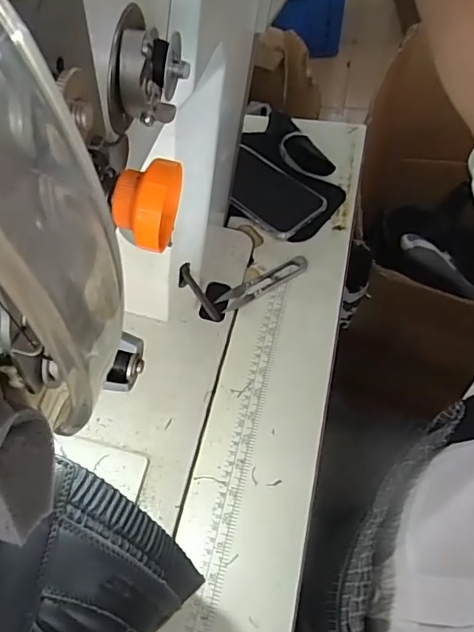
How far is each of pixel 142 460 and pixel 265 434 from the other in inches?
4.64

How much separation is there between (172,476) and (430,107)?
43.20 inches

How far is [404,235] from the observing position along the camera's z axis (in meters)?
1.24

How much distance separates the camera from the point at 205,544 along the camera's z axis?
0.41 metres

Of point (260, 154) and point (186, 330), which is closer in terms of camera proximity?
point (186, 330)

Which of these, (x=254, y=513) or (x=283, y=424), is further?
(x=283, y=424)

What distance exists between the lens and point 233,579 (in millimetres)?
393

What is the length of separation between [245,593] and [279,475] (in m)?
0.10

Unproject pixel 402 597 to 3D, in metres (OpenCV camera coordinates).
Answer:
(0.094, 0.162, 0.283)

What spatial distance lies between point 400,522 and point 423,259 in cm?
102.2

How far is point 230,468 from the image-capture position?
1.471 feet

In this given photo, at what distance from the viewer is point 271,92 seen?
4.324ft

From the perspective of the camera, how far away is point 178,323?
0.53m

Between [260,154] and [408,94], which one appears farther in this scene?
[408,94]

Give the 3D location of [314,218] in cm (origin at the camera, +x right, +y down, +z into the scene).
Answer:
(9.1, -11.7, 62.5)

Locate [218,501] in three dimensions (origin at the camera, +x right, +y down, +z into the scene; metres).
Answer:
(-0.018, 0.166, 0.431)

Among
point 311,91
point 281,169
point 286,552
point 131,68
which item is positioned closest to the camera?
point 131,68

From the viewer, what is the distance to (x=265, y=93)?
51.69 inches

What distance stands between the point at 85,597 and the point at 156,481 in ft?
0.66

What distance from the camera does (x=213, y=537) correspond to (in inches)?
16.28

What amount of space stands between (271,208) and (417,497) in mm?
505

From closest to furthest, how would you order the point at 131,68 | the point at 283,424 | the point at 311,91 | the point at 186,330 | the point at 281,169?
the point at 131,68, the point at 283,424, the point at 186,330, the point at 281,169, the point at 311,91

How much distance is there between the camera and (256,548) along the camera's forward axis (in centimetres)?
40.9
